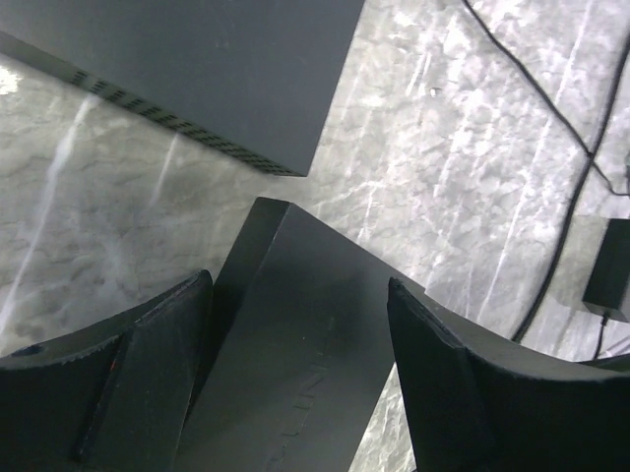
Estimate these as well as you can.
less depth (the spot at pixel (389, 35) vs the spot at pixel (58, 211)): The spot at pixel (58, 211).
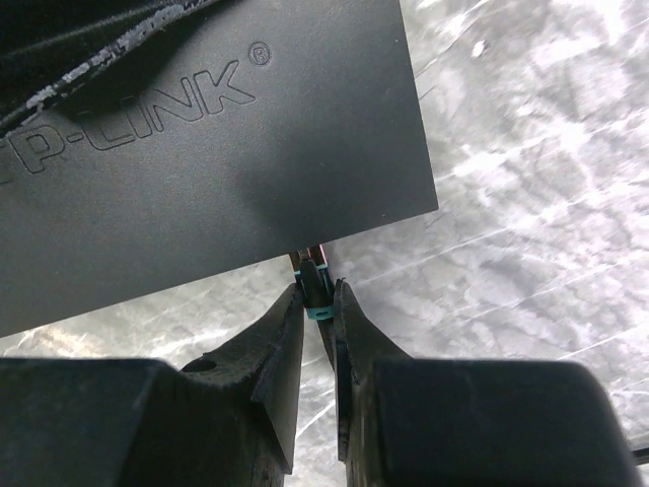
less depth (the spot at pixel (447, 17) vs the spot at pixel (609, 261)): The spot at pixel (447, 17).
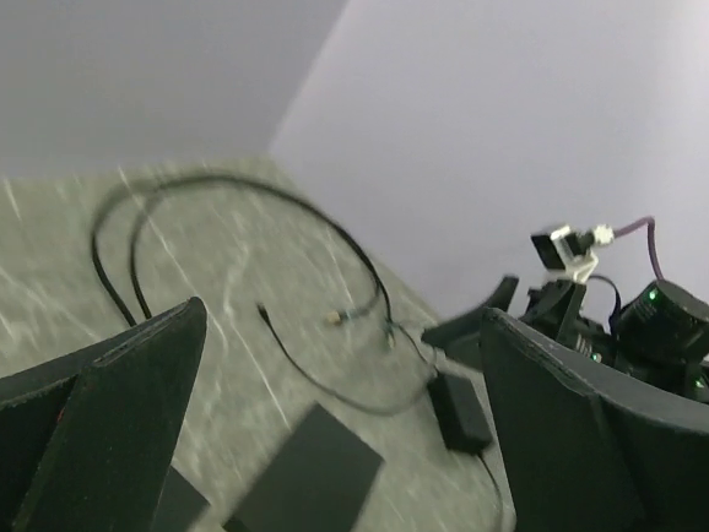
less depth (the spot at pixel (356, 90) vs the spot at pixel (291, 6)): The spot at pixel (291, 6).
